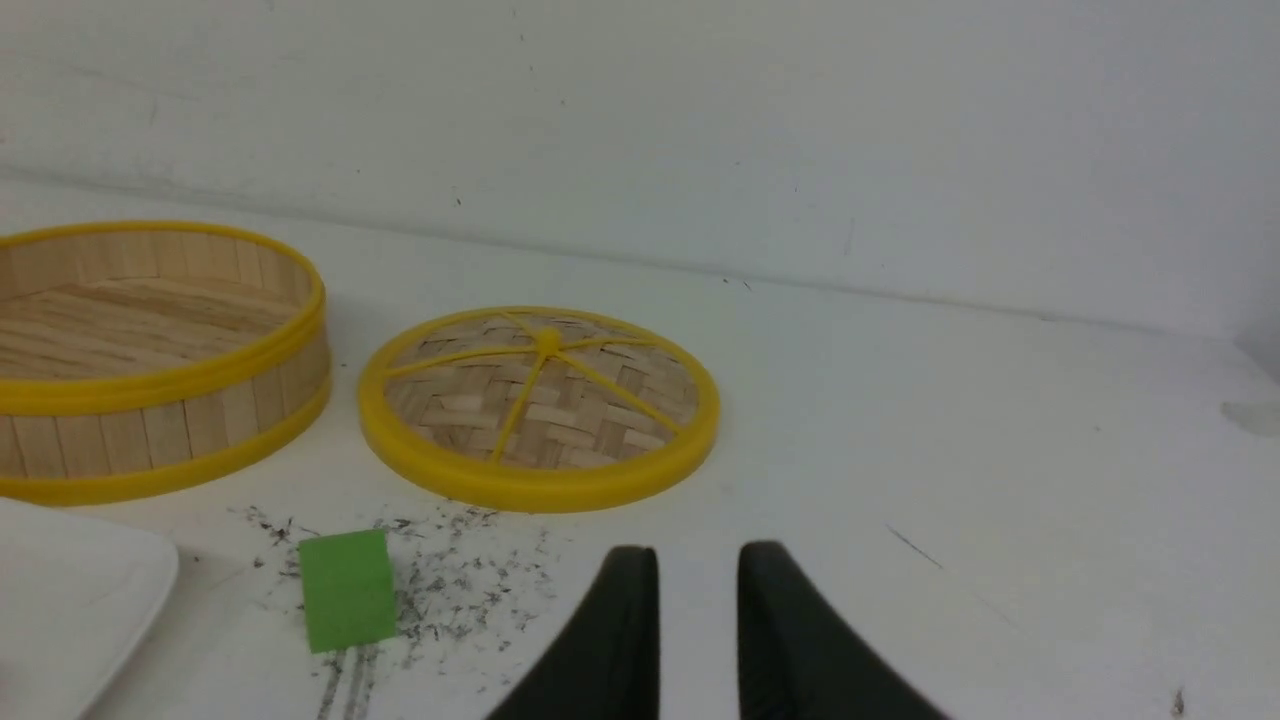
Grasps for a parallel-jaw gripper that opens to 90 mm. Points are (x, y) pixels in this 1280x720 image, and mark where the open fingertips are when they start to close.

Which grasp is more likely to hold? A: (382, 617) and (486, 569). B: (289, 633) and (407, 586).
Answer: B

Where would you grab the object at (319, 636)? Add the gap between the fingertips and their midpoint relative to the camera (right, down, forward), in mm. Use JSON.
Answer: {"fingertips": [[277, 618], [416, 593]], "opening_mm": 57, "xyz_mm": [-136, 100, 399]}

